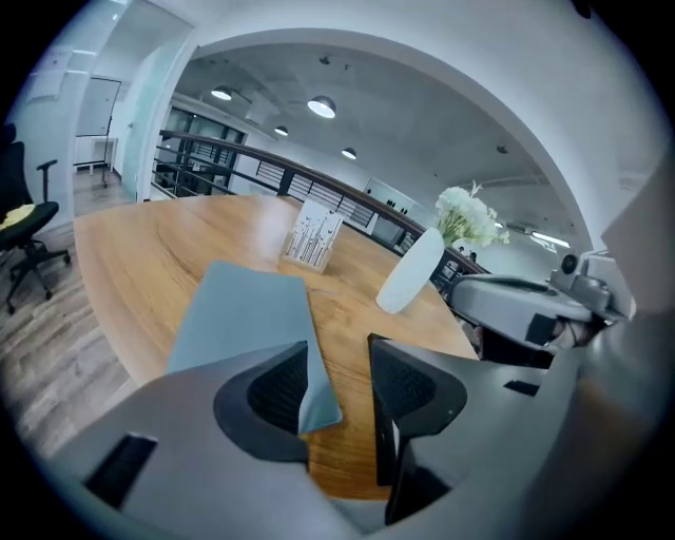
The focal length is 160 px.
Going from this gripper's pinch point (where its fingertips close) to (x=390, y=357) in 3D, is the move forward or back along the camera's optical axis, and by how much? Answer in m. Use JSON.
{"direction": "back", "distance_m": 0.035}

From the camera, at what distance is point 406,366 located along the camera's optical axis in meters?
0.06

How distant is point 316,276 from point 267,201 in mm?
507

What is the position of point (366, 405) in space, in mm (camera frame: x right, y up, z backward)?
(34, -165, -154)

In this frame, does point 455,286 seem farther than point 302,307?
No

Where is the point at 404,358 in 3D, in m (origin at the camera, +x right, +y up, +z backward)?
(0.032, -0.044, -0.069)

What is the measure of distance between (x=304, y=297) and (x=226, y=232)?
0.782 feet

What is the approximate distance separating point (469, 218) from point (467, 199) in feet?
0.10

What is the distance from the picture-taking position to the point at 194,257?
0.678 feet

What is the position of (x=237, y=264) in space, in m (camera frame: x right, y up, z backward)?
(-0.174, 0.006, -0.251)

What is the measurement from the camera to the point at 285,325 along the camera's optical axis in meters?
0.19

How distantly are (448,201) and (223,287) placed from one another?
370 millimetres

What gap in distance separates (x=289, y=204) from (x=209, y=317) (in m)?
0.76

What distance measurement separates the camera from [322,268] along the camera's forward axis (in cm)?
35.5

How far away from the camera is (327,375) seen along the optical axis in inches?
6.51

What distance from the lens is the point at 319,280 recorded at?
33.6 cm

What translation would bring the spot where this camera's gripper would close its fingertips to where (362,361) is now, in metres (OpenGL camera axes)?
(0.027, -0.082, -0.100)

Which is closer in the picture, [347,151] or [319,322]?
[319,322]

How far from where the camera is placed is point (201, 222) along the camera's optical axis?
292mm

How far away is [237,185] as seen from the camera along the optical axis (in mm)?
5246

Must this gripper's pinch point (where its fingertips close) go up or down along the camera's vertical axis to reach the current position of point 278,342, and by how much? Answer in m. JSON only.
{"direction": "down", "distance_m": 0.034}

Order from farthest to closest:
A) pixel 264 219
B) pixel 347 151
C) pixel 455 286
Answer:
pixel 347 151 → pixel 264 219 → pixel 455 286

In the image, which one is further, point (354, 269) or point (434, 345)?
point (354, 269)

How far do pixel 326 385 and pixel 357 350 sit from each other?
0.08m

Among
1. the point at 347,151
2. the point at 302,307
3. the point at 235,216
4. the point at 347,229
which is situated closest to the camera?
the point at 302,307

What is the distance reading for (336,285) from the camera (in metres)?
0.35

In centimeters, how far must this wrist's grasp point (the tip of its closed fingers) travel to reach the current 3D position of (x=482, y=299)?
9.9
